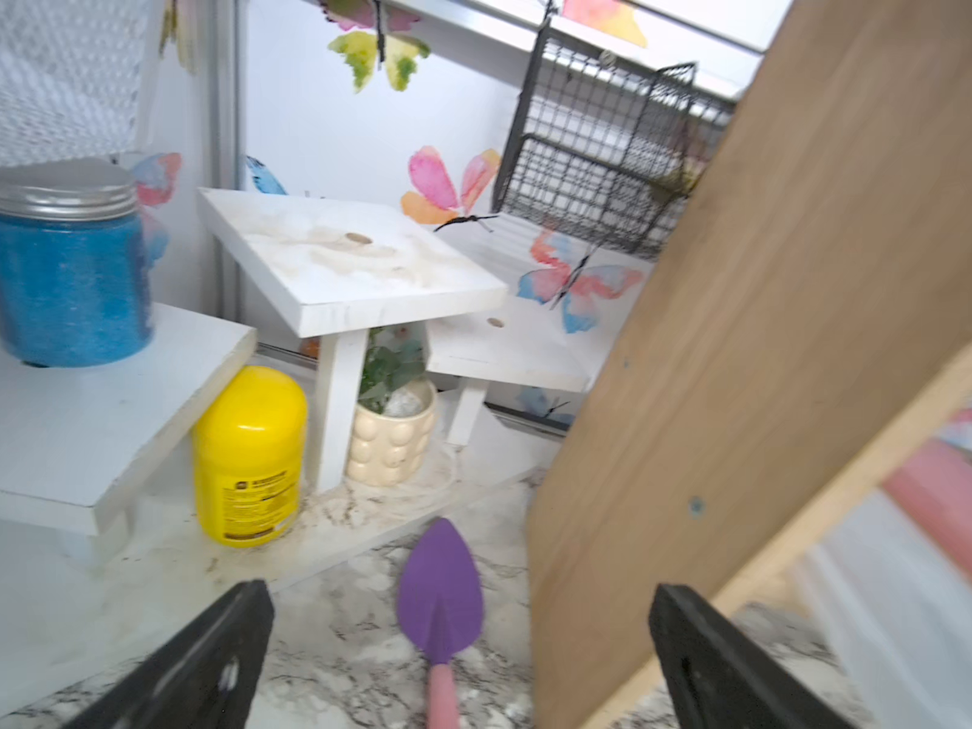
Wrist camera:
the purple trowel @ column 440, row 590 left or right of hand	Left.
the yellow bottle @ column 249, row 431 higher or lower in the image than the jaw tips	Higher.
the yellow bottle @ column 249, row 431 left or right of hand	Left.
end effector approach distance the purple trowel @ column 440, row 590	16.0 centimeters.
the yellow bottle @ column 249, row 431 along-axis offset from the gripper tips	15.0 centimeters.
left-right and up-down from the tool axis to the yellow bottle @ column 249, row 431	Left by 13.1 centimeters, then down by 5.9 centimeters.
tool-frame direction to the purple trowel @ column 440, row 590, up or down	Down.
